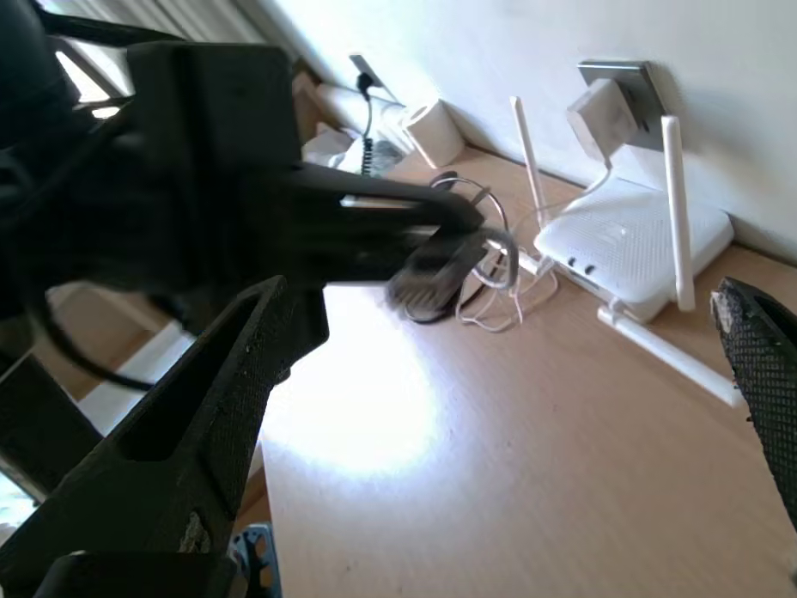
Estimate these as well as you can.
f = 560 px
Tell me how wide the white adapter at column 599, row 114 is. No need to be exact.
~50 mm

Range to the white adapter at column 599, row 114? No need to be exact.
~485 mm

